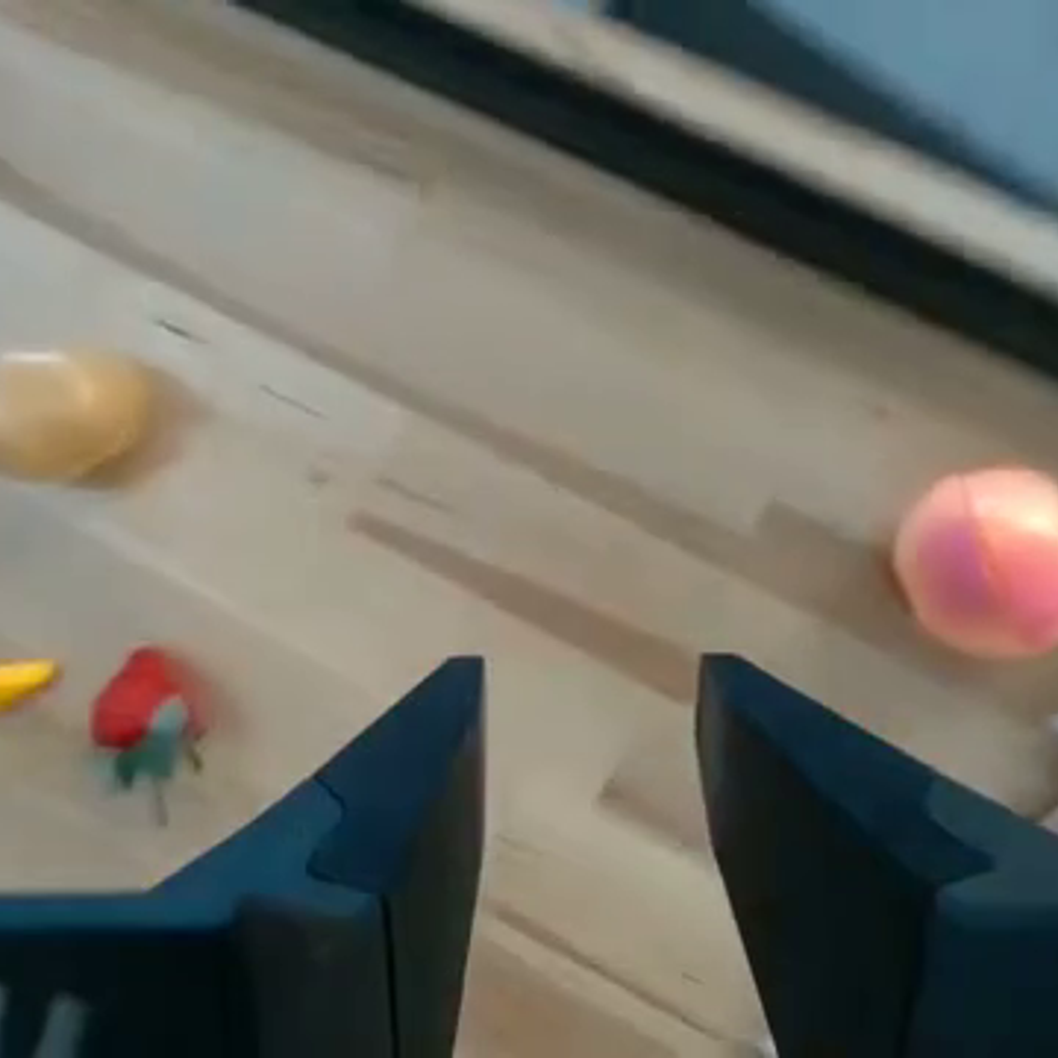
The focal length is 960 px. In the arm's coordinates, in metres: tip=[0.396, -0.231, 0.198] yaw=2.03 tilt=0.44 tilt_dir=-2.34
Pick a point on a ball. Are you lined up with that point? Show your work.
Ball: pixel (994, 559)
Spot straight below the gripper: (637, 625)
Error right in the picture ≈ 0.096 m
Error up in the picture ≈ 0.021 m
Picture right, in the arm's axes = (cos(yaw), sin(yaw)) = (cos(2.03), sin(2.03)) = (-0.443, 0.896)
Picture up, in the arm's axes = (-sin(yaw), cos(yaw)) = (-0.896, -0.443)
Move = error right × picture right + error up × picture up = 0.096 × (-0.443, 0.896) + 0.021 × (-0.896, -0.443) = (-0.061, 0.077) m
Target = tip + move = (0.396, -0.231) + (-0.061, 0.077) = (0.335, -0.154) m
Length of the move = √((-0.061)² + 0.077²) = 0.098 m
Lined up (within 0.02 m)? 0.098 ≥ 0.02, so no
